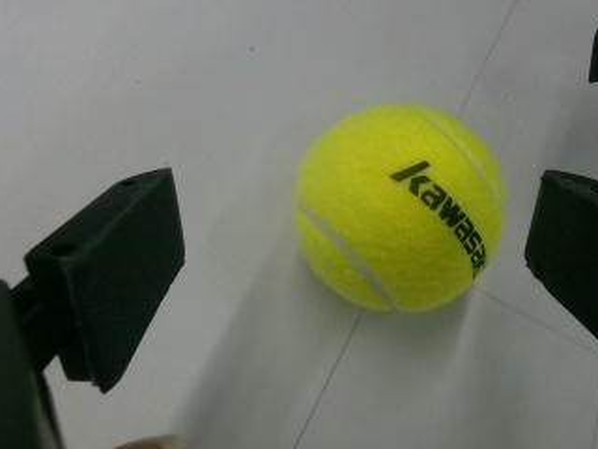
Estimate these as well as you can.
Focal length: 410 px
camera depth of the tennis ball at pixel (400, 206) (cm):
10.2
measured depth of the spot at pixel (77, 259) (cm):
6.8
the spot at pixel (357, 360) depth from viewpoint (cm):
14.4
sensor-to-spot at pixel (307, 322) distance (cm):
14.9
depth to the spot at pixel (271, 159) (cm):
17.9
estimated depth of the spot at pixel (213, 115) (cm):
18.7
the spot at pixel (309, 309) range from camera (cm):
15.2
